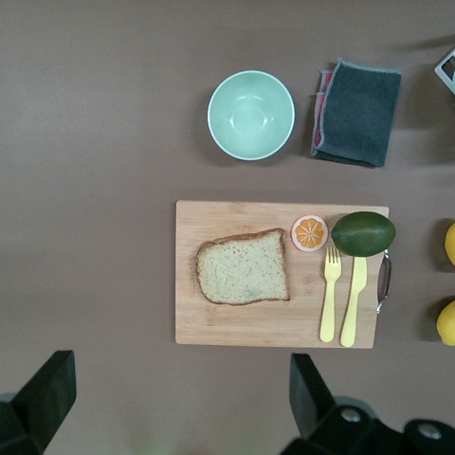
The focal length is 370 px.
The horizontal offset in the image from the tool tip to the slice at <240, 270> is 61 millimetres to the right.
Centering the tool tip on the blue bowl at <250, 109> calls for a sideways translation of 74 millimetres to the right.
Moving straight along its axis, the tool tip reaches the level of the slice at <240, 270> after 400 millimetres.
In this image, the depth of the blue bowl at <250, 109> is roughly 537 millimetres.
